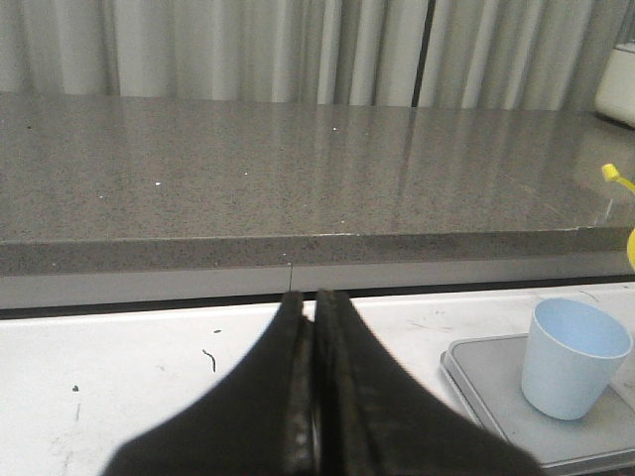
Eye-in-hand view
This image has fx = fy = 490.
- the spot at 104,325 depth from viewpoint: 53.8cm
- point-to-point distance the spot at 400,392–the spot at 228,315: 51.8cm
- distance camera to the spot at 86,197: 60.7cm
- closest between the spot at 417,212 and the spot at 257,423: the spot at 257,423
- the spot at 400,392 distance from viewpoint: 7.3cm
- the spot at 215,448 depth estimate: 5.5cm
- the spot at 228,315 distance to camera: 57.0cm
- spatial distance the spot at 86,197 to the spot at 104,325: 16.7cm
